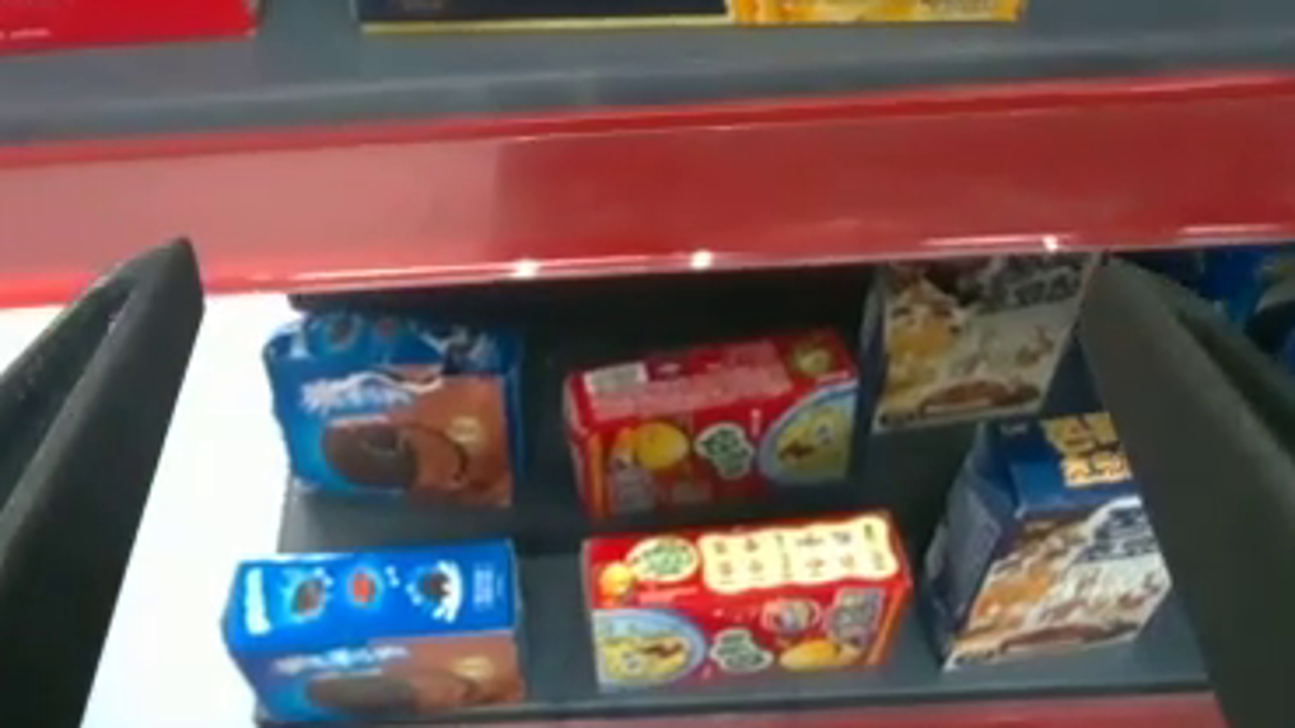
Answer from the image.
the red box @ (708, 425) max extent: 15.1 centimeters
the red box @ (708, 425) camera distance: 60.8 centimeters
